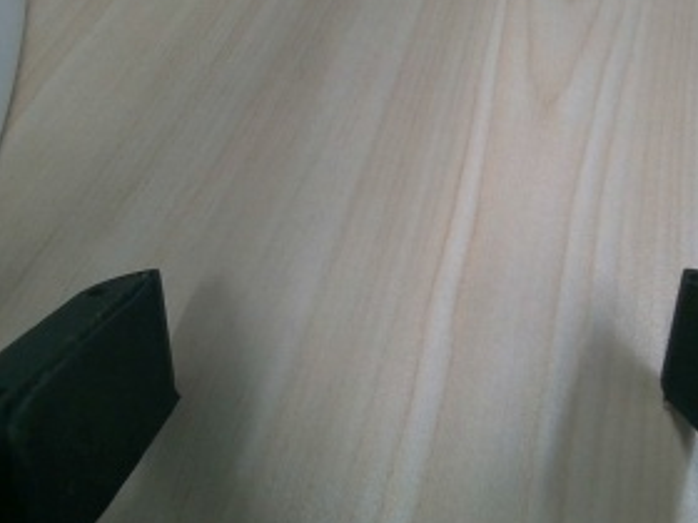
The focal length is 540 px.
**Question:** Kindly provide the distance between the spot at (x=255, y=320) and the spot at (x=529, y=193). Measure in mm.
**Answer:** 65 millimeters.

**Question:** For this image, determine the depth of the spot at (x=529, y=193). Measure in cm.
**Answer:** 11.8 centimeters.

